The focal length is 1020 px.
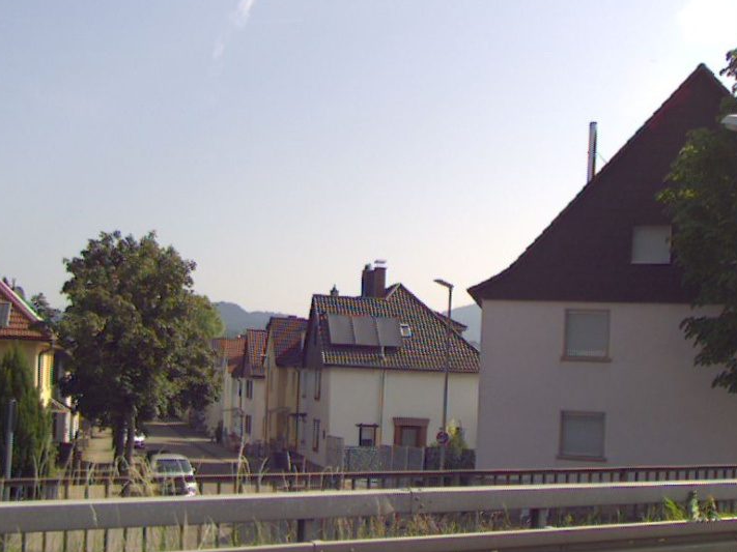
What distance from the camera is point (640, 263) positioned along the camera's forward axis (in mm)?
30894

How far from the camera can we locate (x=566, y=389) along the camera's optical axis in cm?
3101

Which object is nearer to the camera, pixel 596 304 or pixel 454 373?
pixel 596 304

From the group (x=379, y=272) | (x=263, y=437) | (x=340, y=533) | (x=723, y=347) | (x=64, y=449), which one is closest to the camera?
(x=340, y=533)

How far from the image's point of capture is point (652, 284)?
3075 centimetres

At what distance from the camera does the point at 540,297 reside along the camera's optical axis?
31417 millimetres

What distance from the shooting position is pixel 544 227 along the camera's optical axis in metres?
31.5

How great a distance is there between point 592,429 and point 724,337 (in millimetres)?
5452

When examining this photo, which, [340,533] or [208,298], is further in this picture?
[208,298]

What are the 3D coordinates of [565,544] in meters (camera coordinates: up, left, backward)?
(-1.85, -1.40, -7.23)

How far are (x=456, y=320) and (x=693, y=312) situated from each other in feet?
96.6

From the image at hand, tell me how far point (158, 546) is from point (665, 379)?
27.0 metres

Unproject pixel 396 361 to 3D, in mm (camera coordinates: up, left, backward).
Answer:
(-4358, -1415, -53475)

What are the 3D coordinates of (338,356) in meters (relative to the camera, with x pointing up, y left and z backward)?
(-4.01, 1.59, -52.43)

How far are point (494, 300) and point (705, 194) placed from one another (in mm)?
7640

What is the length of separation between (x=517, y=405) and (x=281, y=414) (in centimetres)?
3709

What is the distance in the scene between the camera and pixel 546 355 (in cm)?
3123

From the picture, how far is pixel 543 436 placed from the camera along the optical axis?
31020mm

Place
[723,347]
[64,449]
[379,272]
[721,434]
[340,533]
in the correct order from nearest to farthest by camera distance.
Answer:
1. [340,533]
2. [723,347]
3. [721,434]
4. [64,449]
5. [379,272]

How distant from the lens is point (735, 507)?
9.75 m

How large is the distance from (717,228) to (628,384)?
6847 mm

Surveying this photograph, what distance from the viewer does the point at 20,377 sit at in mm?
29857

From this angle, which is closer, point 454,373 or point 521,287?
point 521,287
